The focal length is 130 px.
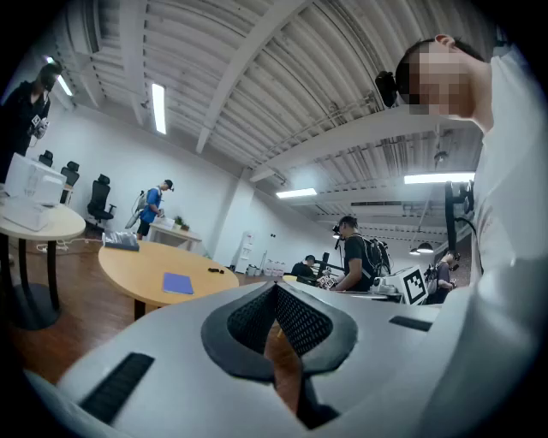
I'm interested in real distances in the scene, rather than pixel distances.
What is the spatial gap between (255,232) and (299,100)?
3.635 metres

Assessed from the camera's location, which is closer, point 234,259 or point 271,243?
point 234,259

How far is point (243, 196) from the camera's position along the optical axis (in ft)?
11.744

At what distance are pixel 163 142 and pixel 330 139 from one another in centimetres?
367.5

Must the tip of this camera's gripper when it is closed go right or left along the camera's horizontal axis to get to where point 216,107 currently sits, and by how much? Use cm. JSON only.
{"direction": "left", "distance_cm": 87.6}

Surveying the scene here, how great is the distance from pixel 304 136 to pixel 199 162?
2.637m

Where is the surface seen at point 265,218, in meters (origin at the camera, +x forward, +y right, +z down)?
(4.395, -0.324, 0.002)

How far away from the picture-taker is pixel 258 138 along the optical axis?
2389 millimetres

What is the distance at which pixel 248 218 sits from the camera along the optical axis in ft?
13.238

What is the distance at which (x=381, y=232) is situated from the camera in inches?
189.55

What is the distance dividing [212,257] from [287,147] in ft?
10.561

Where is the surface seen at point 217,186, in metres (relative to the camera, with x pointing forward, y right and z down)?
(3.312, -1.545, -0.891)

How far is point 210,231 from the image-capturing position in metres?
3.272

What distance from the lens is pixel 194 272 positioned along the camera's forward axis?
31.12 inches

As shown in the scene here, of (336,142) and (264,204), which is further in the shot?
(264,204)

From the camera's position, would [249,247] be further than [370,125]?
Yes

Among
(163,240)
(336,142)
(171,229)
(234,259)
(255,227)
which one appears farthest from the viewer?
(255,227)

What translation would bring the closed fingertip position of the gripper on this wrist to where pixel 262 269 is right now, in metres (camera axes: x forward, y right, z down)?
(4.182, -0.425, 1.736)

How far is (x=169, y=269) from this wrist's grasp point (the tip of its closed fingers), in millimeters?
921

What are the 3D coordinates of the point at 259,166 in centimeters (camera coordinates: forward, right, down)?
(331.2, -39.1, -140.4)

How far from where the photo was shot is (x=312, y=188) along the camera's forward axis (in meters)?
2.625

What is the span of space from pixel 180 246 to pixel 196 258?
233.1cm

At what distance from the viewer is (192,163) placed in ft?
9.297

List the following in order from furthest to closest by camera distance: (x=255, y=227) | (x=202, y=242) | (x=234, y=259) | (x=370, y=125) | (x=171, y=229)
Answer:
(x=255, y=227)
(x=234, y=259)
(x=202, y=242)
(x=171, y=229)
(x=370, y=125)

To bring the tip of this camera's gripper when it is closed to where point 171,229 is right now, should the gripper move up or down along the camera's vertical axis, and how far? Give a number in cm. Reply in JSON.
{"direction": "down", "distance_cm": 15.6}

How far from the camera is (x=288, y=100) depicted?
143.6cm

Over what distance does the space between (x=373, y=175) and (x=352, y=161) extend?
0.656m
